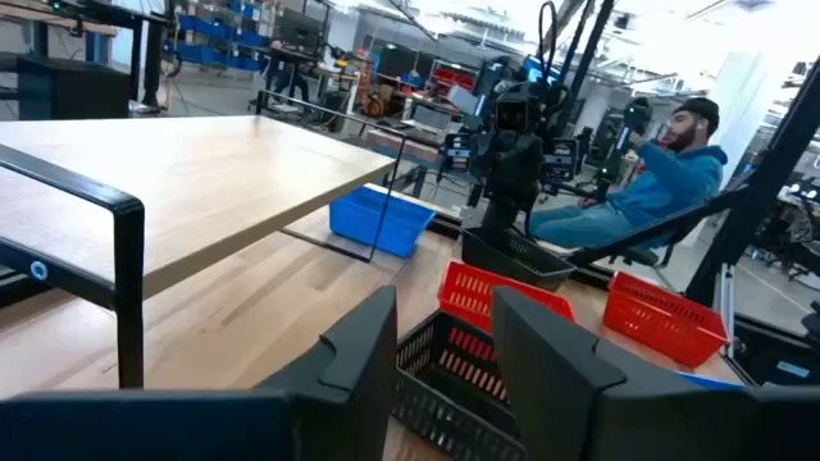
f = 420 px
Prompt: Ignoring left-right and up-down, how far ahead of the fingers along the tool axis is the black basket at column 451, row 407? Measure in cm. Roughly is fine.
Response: 13

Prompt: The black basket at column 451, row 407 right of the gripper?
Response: Yes

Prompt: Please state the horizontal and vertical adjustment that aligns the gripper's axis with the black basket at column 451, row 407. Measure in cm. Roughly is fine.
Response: right by 2 / down by 16

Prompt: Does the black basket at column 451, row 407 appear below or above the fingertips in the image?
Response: Below

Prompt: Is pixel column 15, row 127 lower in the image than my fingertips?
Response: No

